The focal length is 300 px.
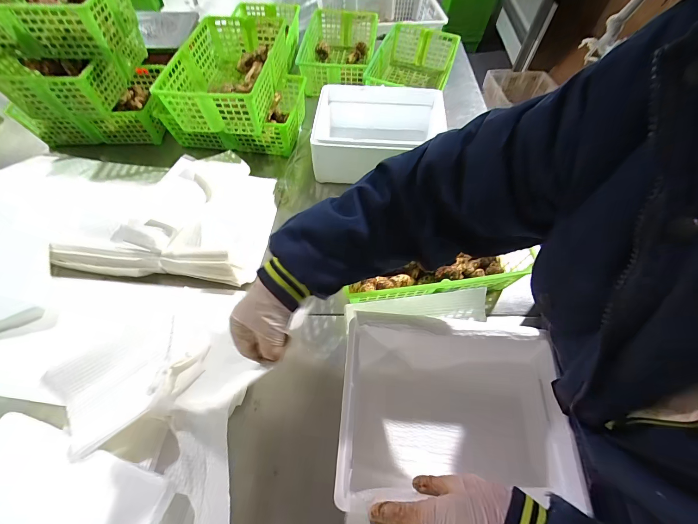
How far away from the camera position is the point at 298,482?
1.462 feet

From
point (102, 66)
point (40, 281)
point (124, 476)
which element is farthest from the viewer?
point (102, 66)

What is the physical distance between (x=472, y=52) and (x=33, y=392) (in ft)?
8.285

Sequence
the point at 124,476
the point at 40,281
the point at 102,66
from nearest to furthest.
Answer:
the point at 124,476, the point at 40,281, the point at 102,66

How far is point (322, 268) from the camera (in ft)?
1.114

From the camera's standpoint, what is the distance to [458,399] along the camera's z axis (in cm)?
49.1

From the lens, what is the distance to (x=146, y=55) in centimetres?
79.8

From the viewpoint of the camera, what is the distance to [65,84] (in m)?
0.606

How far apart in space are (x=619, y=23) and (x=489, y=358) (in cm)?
40.8

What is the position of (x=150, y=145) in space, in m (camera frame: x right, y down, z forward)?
(-0.520, -0.305, 0.797)

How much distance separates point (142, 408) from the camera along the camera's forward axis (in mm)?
445

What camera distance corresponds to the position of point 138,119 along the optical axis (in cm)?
71.7

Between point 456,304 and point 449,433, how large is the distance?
21.6 cm

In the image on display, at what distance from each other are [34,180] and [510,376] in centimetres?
99.7

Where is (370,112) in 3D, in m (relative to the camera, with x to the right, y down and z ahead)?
(0.055, -0.378, 0.769)

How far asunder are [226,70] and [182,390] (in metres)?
0.742

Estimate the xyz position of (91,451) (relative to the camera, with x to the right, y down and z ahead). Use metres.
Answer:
(-0.357, 0.264, 0.424)

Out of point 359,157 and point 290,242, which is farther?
point 359,157

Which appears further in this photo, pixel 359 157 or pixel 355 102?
pixel 355 102

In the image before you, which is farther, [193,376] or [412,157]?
[193,376]

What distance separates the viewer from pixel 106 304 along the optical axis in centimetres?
52.8

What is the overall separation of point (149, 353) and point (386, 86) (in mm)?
724

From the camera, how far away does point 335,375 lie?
53.2 cm
